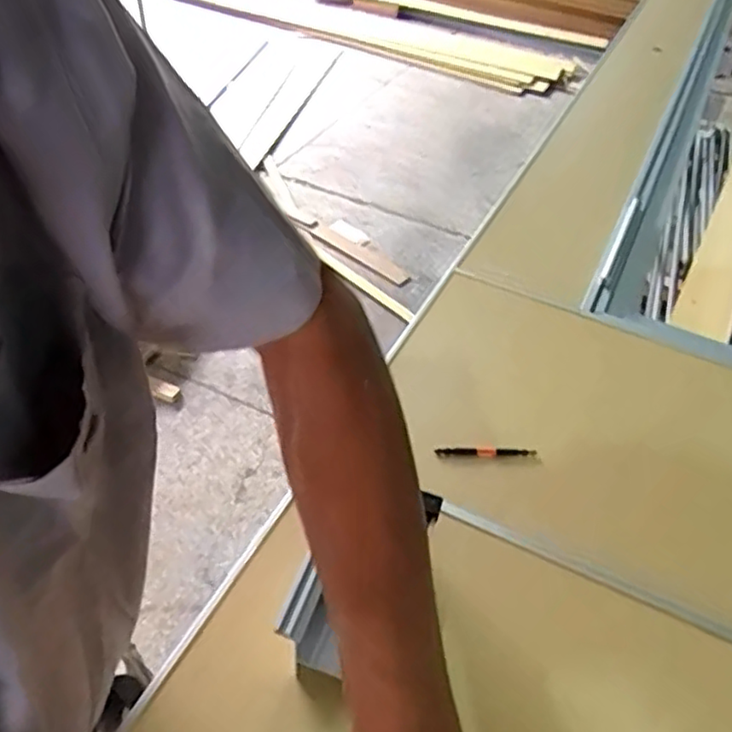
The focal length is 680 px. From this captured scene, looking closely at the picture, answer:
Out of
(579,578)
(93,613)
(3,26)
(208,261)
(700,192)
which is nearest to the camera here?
(3,26)

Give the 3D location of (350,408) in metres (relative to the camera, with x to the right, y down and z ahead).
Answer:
(-0.008, 0.021, 0.346)

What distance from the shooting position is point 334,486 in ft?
1.10

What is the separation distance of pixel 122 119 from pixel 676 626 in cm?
52.8

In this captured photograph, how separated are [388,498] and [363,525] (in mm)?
19

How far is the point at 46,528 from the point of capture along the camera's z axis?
0.30m

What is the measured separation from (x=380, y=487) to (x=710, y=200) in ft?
8.01

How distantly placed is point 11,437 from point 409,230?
253.2 cm

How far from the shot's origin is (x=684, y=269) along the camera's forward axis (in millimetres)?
2229

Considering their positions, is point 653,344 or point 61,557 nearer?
point 61,557

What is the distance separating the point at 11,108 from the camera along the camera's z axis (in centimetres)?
23.2

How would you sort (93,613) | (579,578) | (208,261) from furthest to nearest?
1. (579,578)
2. (93,613)
3. (208,261)

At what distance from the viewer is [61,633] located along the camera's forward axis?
37.9 cm

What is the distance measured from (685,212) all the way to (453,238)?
2.853ft

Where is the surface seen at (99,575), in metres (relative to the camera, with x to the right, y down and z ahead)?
(-0.153, 0.120, 0.390)

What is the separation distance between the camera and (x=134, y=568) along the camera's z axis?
1.376 feet

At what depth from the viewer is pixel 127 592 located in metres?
0.42

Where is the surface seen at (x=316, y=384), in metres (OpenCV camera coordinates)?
(-0.025, 0.009, 0.349)

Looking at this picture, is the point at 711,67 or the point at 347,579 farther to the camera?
the point at 711,67

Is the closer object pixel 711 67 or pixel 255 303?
pixel 255 303

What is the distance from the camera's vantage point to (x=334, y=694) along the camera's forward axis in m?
0.47

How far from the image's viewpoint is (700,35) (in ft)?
5.72

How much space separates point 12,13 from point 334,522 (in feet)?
0.80
